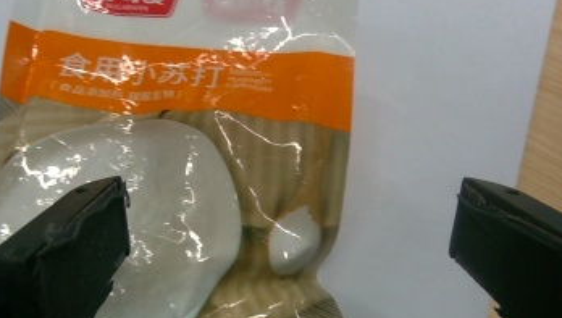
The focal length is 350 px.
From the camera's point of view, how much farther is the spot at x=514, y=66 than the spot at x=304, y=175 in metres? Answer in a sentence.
It's 0.097m farther away.
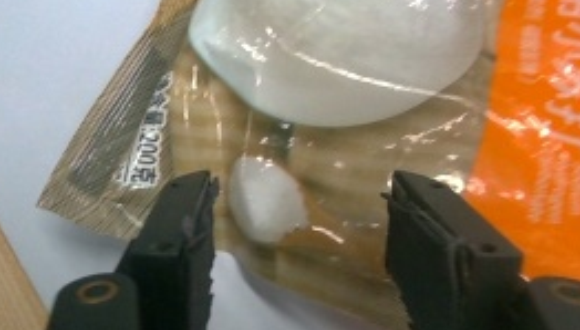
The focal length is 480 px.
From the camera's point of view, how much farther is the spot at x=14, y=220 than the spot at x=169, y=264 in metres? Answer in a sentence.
It's 0.078m farther away.
